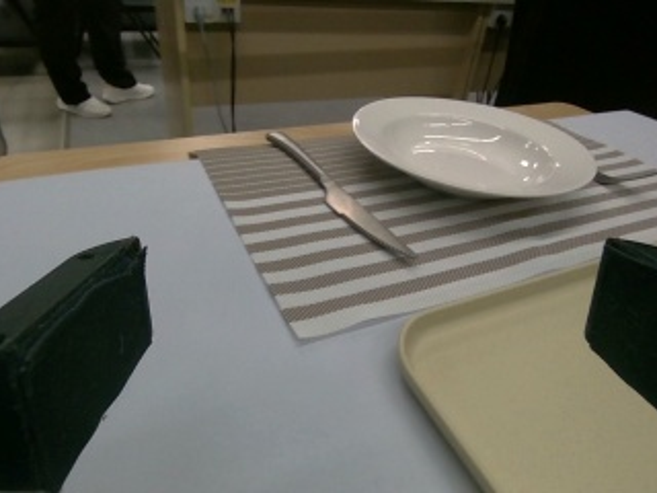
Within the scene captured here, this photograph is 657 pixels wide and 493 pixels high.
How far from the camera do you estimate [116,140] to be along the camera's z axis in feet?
6.77

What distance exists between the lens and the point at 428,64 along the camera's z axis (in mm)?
1857

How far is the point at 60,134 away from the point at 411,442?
7.736 ft

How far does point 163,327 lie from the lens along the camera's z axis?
0.771ft

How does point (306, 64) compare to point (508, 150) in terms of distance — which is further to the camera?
point (306, 64)

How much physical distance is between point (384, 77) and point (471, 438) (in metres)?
1.78

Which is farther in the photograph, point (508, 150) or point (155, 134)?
point (155, 134)

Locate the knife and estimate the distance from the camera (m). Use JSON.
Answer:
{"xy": [337, 194], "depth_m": 0.361}

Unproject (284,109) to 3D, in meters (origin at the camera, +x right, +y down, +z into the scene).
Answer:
(-0.165, -0.510, 1.663)

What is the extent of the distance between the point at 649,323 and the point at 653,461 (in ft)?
0.53

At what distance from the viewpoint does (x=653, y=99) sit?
3.693 ft

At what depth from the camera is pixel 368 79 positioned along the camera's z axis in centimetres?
176.4

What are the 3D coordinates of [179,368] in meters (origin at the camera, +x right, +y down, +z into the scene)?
(-0.072, 0.059, 0.214)

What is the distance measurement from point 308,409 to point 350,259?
11.7 cm

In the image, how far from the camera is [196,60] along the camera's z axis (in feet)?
4.72

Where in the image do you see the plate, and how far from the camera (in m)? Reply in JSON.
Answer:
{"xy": [471, 144], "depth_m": 0.458}

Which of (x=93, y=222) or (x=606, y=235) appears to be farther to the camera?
(x=606, y=235)

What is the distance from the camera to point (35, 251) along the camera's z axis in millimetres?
276

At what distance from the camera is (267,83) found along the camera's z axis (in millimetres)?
1576
